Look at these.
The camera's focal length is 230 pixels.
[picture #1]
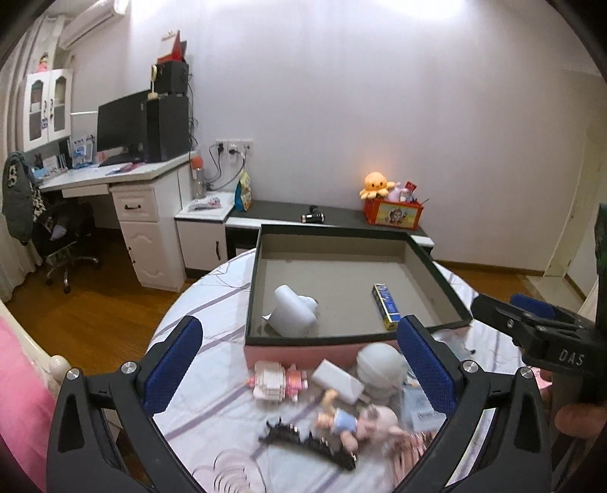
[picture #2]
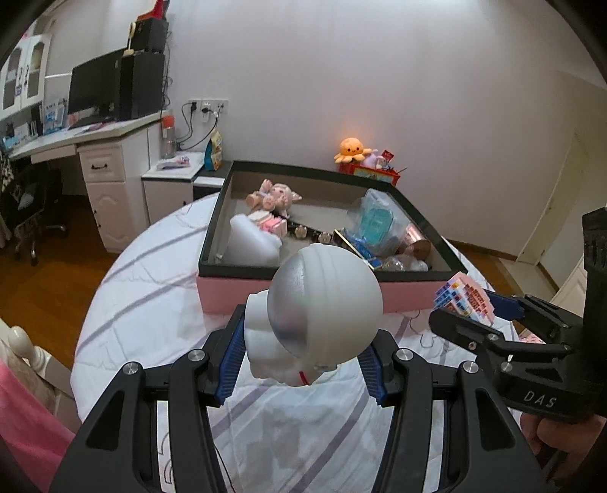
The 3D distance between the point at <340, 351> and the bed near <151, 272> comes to 20.9 cm.
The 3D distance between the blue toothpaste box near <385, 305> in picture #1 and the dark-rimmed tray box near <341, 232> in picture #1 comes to 16.2 cm.
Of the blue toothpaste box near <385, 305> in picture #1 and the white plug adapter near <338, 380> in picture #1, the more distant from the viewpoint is the blue toothpaste box.
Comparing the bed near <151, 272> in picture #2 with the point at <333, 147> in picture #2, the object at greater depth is the point at <333, 147> in picture #2.
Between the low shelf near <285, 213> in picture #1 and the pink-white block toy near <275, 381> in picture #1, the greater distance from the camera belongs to the low shelf.
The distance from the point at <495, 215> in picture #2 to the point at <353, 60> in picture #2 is 191.5 cm.
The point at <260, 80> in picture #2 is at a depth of 104.5 cm.
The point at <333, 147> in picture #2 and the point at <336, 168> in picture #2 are 14.3 cm apart.
